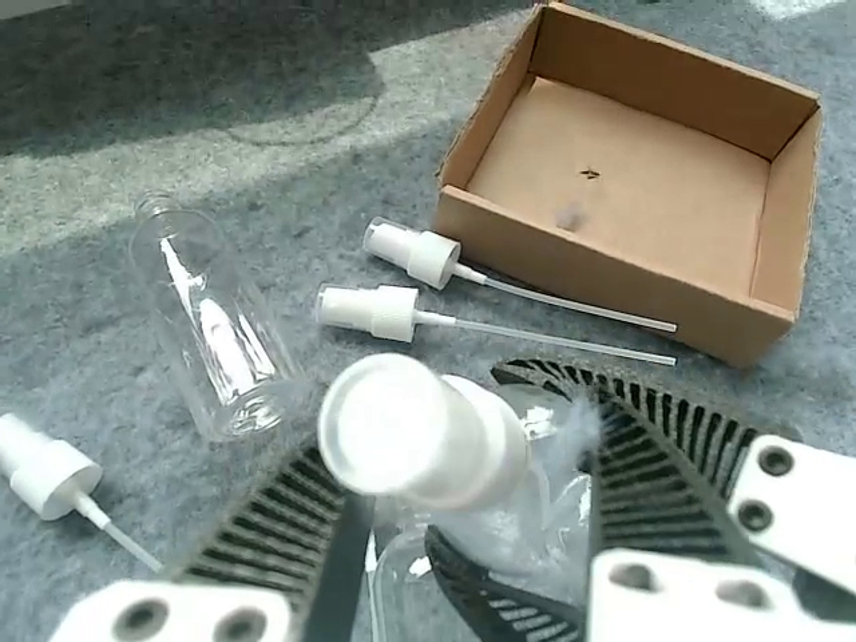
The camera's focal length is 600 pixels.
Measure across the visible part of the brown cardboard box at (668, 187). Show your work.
Actual span ~ 15.6 cm
Opposite edges: (473, 113), (809, 242)
Span in the image = sqrt((809 - 473)**2 + (242 - 113)**2) = 360 px
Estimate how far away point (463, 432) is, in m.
0.090
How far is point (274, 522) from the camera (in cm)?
9.5
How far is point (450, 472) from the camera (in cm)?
8.9
